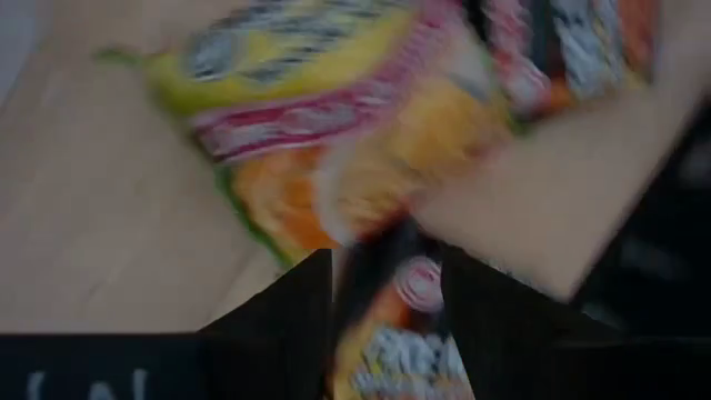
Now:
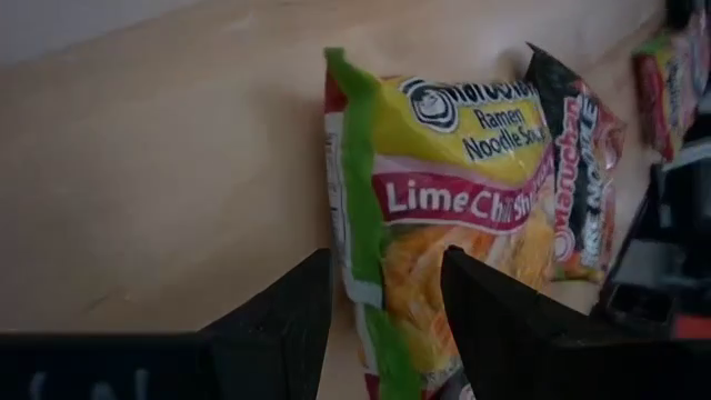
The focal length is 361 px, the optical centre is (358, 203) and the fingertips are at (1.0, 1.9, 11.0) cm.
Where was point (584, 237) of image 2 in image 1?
[568, 60]
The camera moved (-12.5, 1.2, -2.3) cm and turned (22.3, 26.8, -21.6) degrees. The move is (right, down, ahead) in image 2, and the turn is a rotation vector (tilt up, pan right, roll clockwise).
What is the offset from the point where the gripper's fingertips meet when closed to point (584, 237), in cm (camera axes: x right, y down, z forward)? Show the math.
Same point in image 1: (568, 60)
Lens distortion: small
Without the rotation = (568, 60) rotated by (-22.3, -26.8, 21.6) degrees = (383, 258)
Disparity in x = 383 − 584 = -201 px
Pixels from centre = 383 − 358 = 25 px
Depth = (focal length × move right − pixels from centre × move ahead) ÷ disparity = (361 × (-12.5) − 25 × (-2.3)) ÷ (-201) = (-4512.5 − (-57.5)) ÷ (-201) = -4455 ÷ (-201) = 22.2 cm
Right of the camera ≈ 14.1 cm
Down from the camera ≈ 2.1 cm
From the fingertips = (right, down, depth) − fingertips = (14.1, 2.1, 22.2) − (1.0, 1.9, 11.0) = (13.1, 0.2, 11.2) cm
Is that point where the fingertips would close? no
